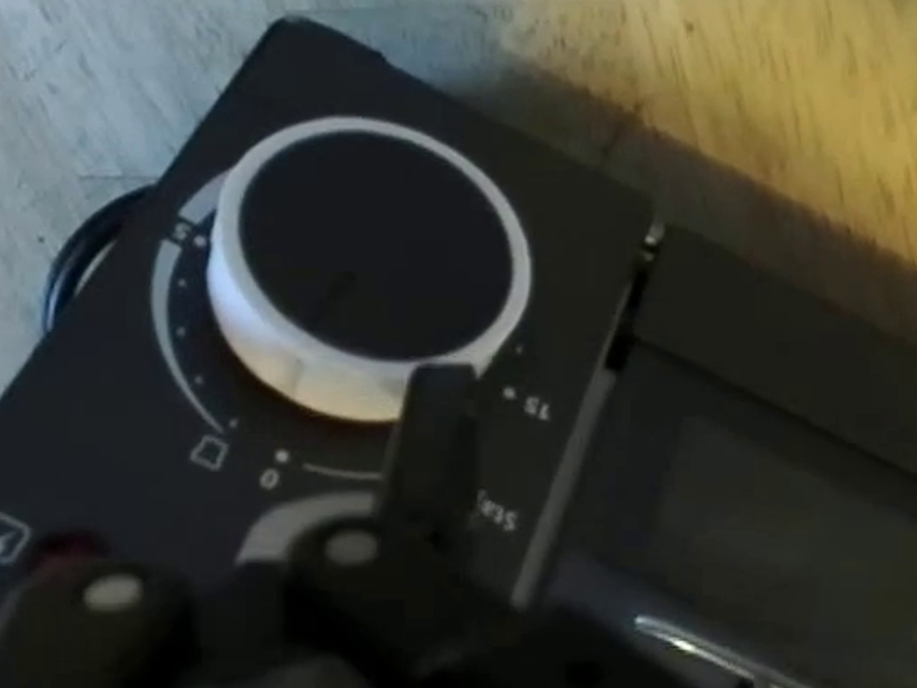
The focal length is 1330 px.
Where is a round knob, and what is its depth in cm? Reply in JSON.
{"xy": [365, 240], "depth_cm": 18.2}
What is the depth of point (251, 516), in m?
0.18
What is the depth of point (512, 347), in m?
0.20
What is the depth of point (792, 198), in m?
0.25
